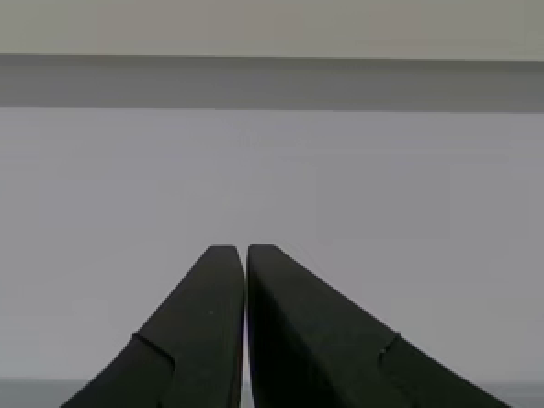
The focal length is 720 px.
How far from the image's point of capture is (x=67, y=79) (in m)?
0.485

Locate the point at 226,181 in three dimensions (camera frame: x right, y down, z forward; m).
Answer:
(-0.034, -0.017, 0.531)

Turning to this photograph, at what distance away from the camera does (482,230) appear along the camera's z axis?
0.574m

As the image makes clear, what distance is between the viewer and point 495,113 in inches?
21.05

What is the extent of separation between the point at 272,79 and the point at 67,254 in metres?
0.203

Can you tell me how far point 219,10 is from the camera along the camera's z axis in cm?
42.5

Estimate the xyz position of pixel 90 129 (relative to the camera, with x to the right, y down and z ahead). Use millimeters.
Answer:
(-129, -53, 502)

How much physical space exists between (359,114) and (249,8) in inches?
5.19

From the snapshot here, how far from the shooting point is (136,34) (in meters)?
0.424

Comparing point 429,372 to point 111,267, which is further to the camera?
point 111,267

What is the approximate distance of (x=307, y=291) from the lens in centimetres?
8.9

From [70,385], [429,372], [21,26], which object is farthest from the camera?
[70,385]

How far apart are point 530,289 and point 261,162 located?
23.9cm

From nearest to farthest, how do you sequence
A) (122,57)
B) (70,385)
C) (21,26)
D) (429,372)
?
(429,372) < (21,26) < (122,57) < (70,385)

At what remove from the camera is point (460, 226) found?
570mm

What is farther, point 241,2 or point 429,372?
point 241,2

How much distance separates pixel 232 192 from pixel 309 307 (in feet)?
1.484

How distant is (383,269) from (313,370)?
0.515 meters

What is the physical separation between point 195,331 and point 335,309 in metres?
0.017

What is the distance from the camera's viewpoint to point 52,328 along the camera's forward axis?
564mm

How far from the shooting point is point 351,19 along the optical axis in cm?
44.0

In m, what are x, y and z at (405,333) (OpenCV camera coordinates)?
(0.104, 0.103, 0.604)

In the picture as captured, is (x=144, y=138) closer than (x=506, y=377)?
Yes
